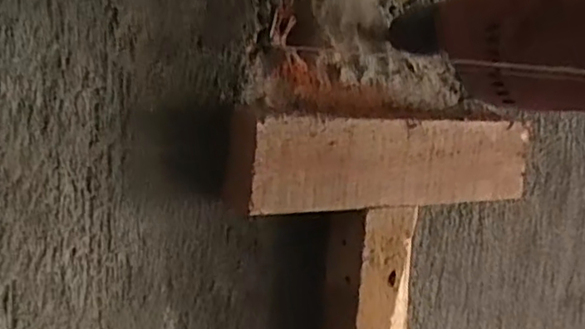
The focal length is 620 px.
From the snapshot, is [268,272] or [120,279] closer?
[120,279]

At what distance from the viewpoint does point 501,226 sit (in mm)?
507

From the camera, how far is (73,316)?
0.34 metres

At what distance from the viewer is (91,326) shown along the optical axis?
0.35 meters

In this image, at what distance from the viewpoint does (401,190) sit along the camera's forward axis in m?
0.39

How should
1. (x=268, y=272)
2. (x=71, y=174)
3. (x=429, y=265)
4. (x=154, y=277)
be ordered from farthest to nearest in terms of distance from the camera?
(x=429, y=265) → (x=268, y=272) → (x=154, y=277) → (x=71, y=174)

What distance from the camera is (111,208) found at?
0.34 m

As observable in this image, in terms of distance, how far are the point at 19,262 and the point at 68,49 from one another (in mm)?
114

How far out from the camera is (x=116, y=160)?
341 millimetres

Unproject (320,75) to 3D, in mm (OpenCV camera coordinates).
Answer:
(18, -57, 397)

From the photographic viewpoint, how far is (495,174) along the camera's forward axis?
0.43 meters

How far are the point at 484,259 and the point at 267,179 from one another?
0.793ft

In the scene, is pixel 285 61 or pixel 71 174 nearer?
pixel 71 174

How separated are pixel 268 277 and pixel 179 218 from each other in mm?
75

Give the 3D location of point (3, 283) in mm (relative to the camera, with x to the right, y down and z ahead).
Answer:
(-150, 62, 322)

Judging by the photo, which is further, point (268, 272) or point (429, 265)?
point (429, 265)

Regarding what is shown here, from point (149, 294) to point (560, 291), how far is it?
38.5 cm

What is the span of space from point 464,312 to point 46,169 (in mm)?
344

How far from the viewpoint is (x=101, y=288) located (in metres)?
0.35

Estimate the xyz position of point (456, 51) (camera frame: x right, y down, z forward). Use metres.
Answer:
(0.092, -0.064, 0.349)

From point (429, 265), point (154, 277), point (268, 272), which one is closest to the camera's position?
point (154, 277)

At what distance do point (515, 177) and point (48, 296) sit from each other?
1.048ft

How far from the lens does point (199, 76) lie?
355 mm
